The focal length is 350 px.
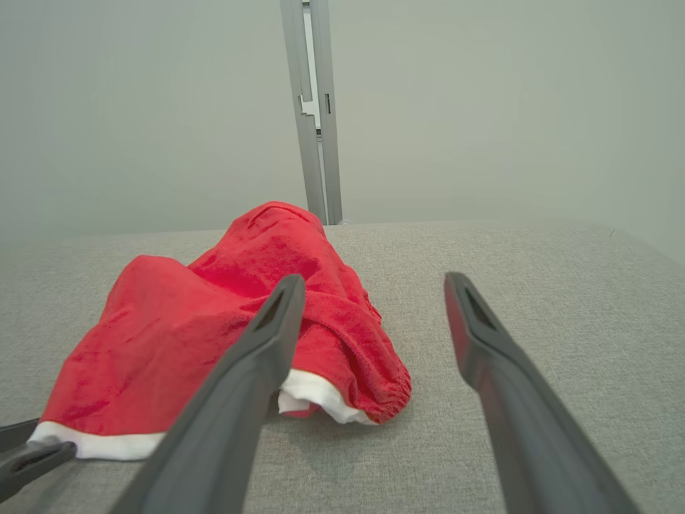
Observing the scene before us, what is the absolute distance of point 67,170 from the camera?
29.74 inches

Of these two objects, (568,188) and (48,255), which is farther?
(568,188)

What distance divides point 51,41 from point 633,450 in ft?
3.180

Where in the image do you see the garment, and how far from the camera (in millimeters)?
(190, 329), 202 millimeters

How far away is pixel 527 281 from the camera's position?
1.085 feet

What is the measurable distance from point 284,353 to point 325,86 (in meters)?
0.670

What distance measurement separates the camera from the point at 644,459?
183 millimetres

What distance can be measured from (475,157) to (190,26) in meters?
0.585

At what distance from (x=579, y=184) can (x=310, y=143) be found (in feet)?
1.901

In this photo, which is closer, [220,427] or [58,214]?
[220,427]

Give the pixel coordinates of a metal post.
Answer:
[312, 106]

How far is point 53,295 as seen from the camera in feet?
1.173

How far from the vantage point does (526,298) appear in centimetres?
30.8

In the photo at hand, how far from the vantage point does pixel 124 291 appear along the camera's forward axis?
0.275 metres

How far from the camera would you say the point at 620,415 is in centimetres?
20.7

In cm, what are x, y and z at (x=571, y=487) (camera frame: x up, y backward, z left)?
(-3.6, -5.2, -3.6)

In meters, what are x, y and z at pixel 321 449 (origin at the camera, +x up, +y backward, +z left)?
(-0.112, -0.205, 0.012)

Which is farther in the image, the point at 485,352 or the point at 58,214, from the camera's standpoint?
the point at 58,214

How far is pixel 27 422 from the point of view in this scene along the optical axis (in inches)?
8.57
